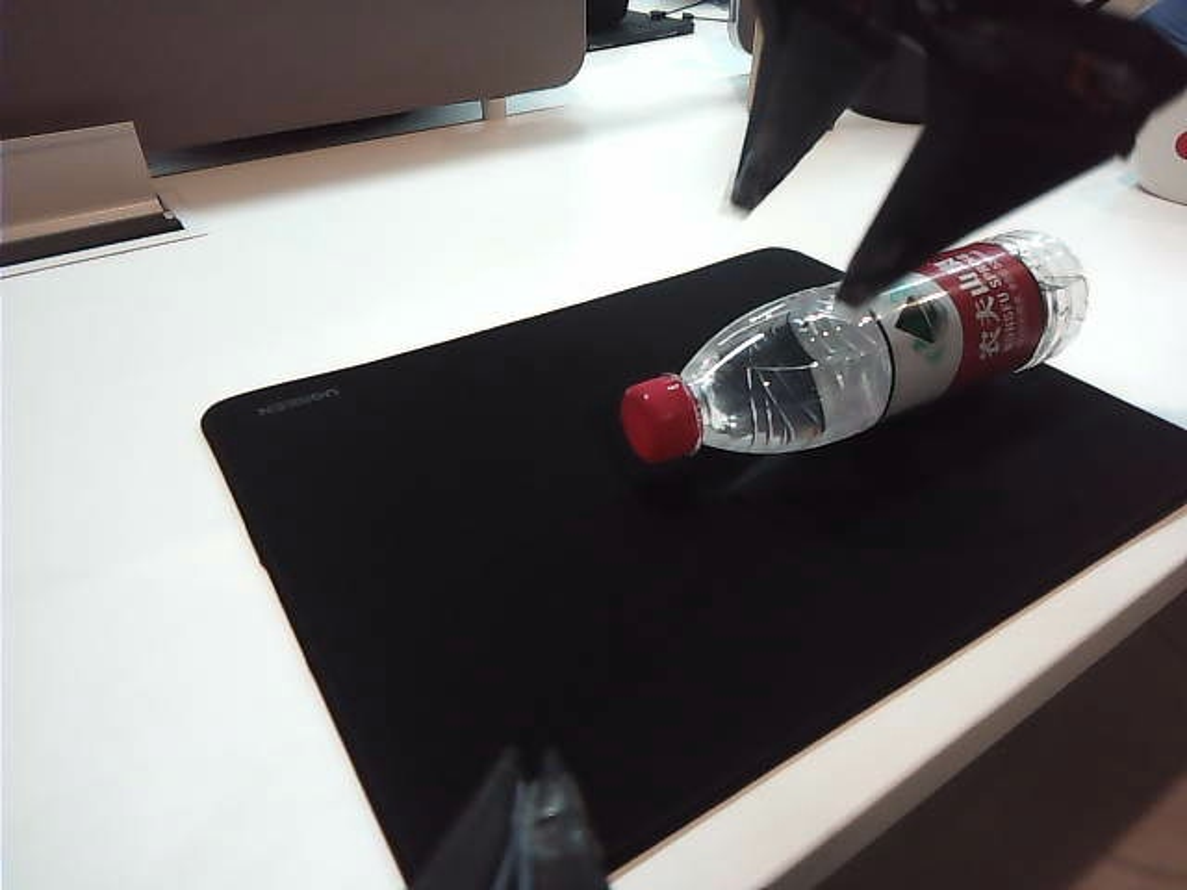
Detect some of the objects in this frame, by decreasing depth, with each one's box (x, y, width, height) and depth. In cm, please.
- gray desk divider panel: [0, 0, 586, 150], 64.5 cm
- plastic water bottle: [621, 232, 466, 230], 33.0 cm
- black desk mat: [204, 250, 983, 629], 30.9 cm

